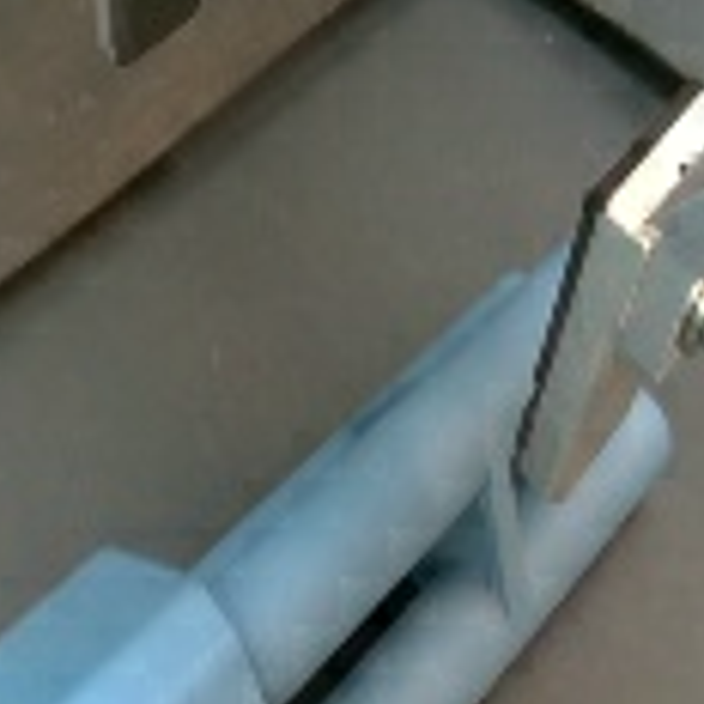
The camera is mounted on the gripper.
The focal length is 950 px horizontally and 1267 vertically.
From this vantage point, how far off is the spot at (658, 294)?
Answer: 121mm.
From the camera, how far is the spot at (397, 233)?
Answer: 254mm.
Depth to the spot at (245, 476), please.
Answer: 214mm.
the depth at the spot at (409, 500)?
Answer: 158mm.
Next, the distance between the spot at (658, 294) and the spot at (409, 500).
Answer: 53mm.
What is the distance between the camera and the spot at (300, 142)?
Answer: 267mm.
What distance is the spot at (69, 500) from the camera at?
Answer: 206mm.
